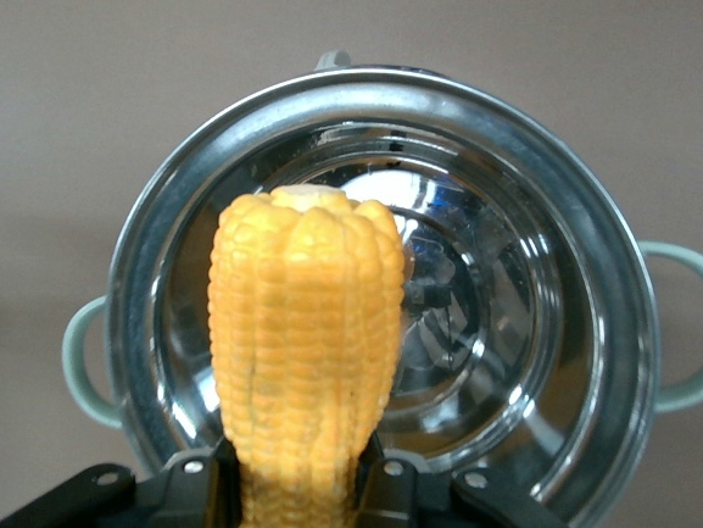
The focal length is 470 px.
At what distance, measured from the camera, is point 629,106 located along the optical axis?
29.8 centimetres

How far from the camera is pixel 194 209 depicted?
0.717ft

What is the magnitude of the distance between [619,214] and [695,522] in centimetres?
26.4

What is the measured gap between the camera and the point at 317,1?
12.72 inches

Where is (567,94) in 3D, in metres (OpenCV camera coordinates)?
(0.138, -0.109, 0.303)

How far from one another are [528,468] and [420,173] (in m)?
0.159

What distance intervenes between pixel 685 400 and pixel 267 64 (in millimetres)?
314

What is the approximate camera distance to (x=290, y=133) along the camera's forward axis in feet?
0.684

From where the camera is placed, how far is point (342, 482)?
0.401 feet

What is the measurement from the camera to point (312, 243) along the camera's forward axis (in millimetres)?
110

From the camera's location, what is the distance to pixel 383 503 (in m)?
0.101

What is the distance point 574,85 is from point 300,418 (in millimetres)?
285

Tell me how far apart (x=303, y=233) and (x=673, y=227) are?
287mm

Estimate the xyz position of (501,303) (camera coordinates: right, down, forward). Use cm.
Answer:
(8.8, 2.3, 28.1)

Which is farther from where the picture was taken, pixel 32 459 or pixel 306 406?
pixel 32 459

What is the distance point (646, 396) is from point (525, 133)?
0.376ft

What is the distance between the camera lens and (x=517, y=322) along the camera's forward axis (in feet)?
0.904

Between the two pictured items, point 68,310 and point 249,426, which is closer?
point 249,426

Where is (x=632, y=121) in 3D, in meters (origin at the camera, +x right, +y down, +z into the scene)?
(0.177, -0.090, 0.298)

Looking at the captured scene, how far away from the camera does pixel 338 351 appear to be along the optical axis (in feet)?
0.374

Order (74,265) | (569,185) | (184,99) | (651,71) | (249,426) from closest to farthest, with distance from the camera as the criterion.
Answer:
1. (249,426)
2. (569,185)
3. (651,71)
4. (184,99)
5. (74,265)

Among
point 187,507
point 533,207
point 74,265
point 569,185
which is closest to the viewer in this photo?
point 187,507

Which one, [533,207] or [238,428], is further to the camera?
[533,207]
